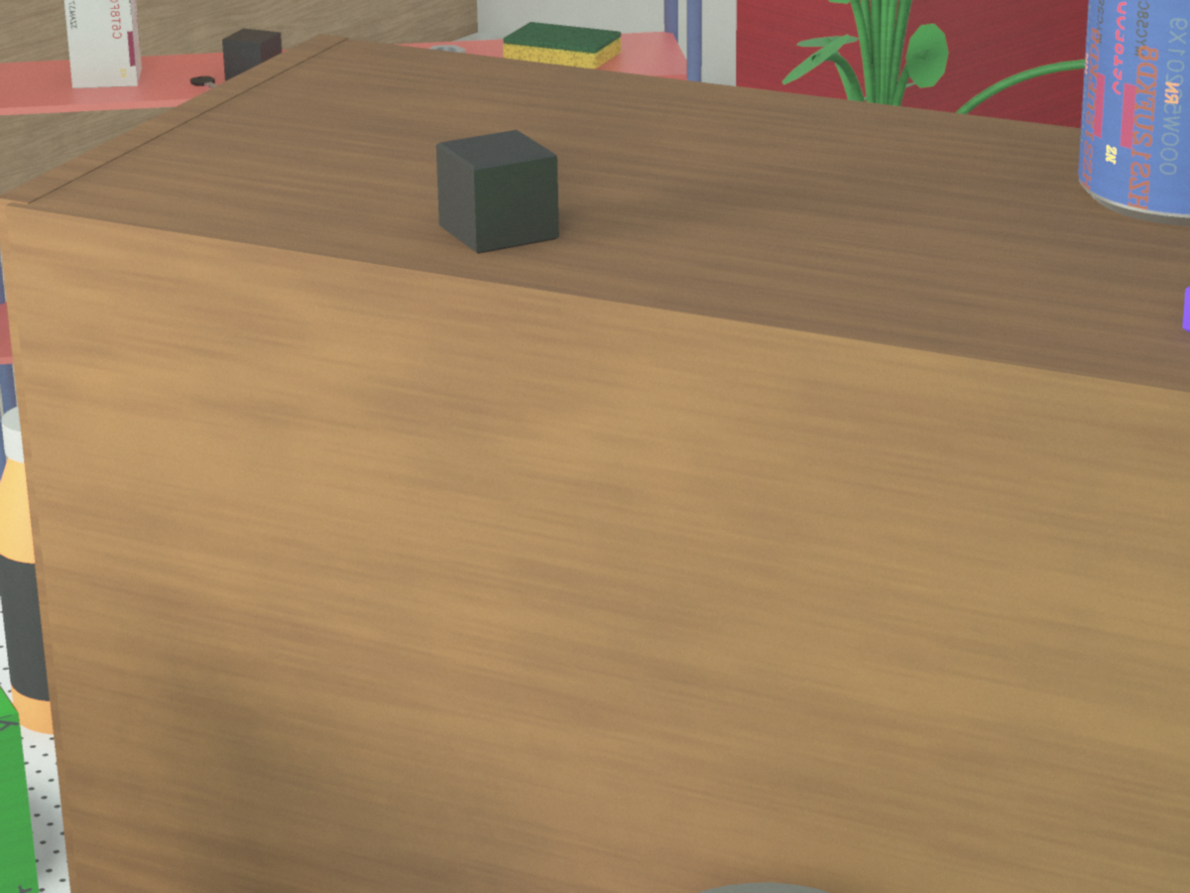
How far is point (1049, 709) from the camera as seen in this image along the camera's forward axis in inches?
29.98

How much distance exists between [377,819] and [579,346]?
188 millimetres

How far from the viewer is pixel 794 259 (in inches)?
31.49

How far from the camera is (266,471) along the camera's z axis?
0.85m

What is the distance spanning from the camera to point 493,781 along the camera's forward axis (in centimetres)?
85.6

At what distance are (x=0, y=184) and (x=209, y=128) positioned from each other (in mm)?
3524

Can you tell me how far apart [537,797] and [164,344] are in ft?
0.58

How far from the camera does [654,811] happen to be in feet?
2.73

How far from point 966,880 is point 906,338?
0.531ft

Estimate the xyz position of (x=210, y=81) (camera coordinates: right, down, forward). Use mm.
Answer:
(-407, -386, 2958)

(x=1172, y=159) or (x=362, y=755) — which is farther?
(x=362, y=755)

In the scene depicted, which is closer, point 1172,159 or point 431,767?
point 1172,159

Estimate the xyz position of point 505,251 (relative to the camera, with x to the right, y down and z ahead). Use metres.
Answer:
(-0.026, -0.056, 0.809)

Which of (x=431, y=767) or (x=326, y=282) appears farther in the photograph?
(x=431, y=767)

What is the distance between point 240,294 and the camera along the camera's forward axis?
0.83 metres

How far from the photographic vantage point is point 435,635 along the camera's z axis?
2.768ft

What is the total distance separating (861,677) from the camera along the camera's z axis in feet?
2.57

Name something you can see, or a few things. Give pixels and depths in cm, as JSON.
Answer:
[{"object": "block", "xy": [498, 191], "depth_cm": 80.2}]
